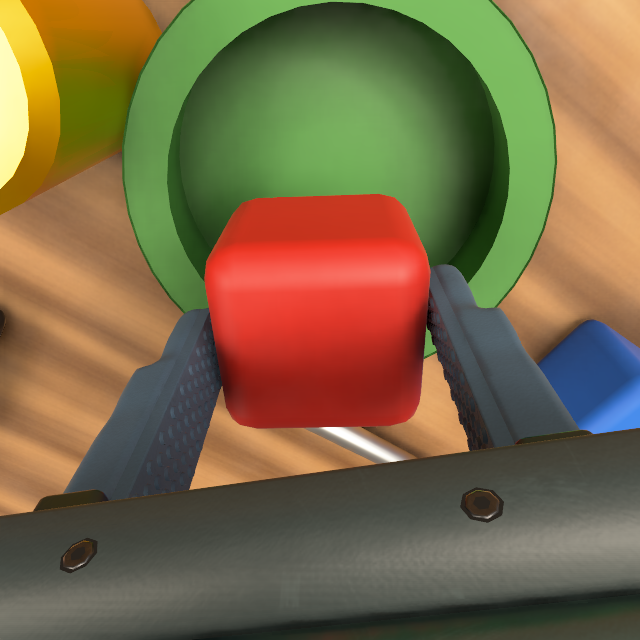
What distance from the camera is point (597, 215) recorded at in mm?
226

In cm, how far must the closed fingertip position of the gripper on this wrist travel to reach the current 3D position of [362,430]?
14.9

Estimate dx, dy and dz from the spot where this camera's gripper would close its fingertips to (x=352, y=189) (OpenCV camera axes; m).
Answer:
(0.014, -0.057, 0.067)

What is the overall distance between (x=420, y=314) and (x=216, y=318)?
5.3cm

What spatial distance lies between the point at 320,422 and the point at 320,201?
0.068m

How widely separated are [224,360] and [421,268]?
58 millimetres

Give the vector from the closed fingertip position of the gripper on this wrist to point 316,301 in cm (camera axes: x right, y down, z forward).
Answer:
(-0.1, -0.3, -3.0)

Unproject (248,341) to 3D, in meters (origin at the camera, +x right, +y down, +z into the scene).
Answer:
(-0.019, 0.006, 0.129)

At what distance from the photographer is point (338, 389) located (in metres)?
0.136

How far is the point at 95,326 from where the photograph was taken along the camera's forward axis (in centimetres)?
26.1

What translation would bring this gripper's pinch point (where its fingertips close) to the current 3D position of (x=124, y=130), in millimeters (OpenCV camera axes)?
(-66, -63, 12)

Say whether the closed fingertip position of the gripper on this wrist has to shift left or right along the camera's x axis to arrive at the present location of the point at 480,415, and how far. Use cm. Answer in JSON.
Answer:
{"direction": "right", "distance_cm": 2.9}

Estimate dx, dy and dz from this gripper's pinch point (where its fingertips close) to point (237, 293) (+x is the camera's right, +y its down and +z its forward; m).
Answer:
(-0.021, -0.005, -0.031)

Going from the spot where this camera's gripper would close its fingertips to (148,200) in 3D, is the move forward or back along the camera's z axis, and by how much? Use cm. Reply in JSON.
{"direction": "forward", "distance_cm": 2.6}

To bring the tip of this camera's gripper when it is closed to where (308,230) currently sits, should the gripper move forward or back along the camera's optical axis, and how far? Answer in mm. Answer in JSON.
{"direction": "back", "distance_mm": 22}

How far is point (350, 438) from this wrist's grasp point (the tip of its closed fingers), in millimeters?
144

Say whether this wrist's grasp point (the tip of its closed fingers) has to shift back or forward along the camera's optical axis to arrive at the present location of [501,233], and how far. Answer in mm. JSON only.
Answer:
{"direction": "forward", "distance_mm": 31}

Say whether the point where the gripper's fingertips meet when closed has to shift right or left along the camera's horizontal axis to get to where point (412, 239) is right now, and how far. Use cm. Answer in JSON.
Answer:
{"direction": "right", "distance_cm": 2.4}

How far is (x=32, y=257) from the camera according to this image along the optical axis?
242mm

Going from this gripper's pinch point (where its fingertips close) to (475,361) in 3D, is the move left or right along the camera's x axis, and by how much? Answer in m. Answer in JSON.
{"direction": "right", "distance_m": 0.032}
